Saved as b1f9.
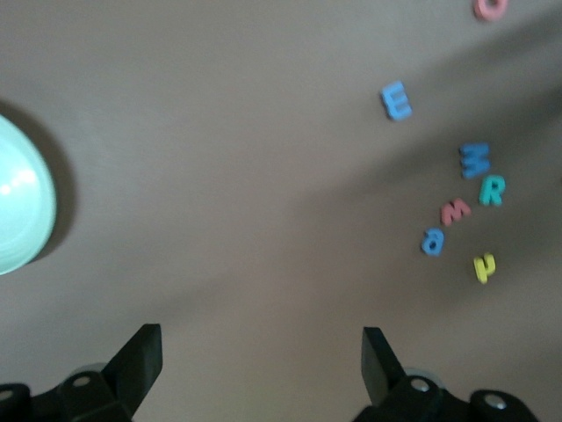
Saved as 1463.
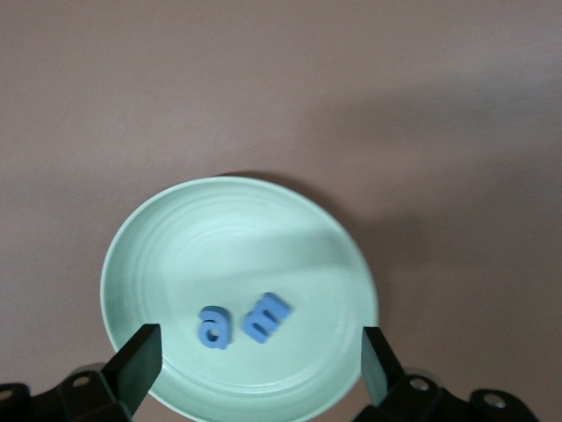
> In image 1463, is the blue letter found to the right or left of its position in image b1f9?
left
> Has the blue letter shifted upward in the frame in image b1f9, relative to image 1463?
yes
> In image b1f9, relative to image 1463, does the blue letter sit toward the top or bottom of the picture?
top
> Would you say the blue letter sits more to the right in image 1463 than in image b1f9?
no
